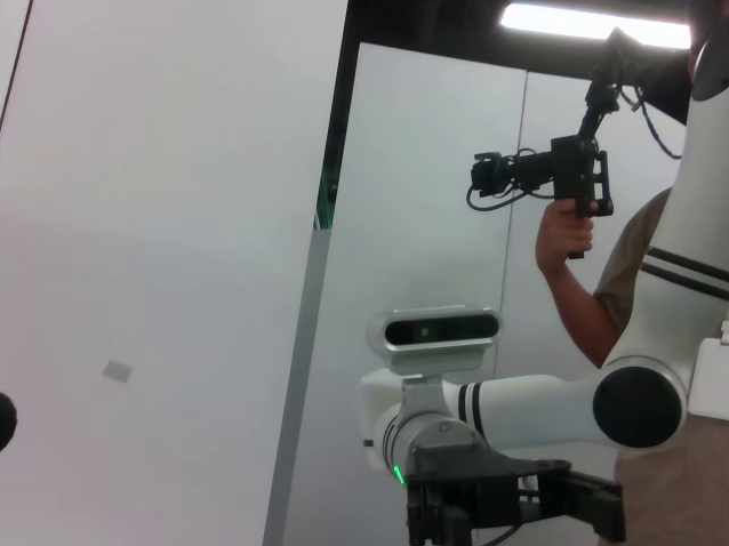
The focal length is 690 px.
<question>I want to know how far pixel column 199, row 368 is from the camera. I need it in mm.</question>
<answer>Maybe 845 mm.</answer>
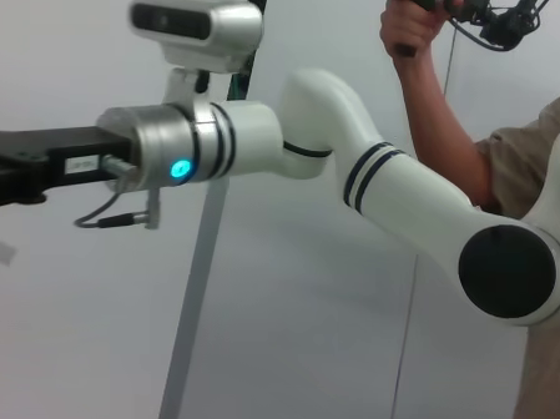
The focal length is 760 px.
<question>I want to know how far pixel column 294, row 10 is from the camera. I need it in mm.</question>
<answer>Maybe 1432 mm.</answer>
